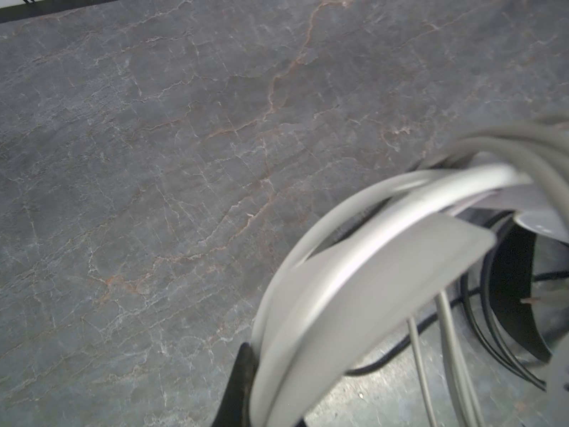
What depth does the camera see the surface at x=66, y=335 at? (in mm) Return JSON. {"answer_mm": 204}
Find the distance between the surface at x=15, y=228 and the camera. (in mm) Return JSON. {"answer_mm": 207}
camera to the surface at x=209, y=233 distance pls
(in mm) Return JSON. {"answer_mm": 240}
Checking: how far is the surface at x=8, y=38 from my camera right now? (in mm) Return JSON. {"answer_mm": 228}
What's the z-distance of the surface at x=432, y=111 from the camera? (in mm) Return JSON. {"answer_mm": 305}
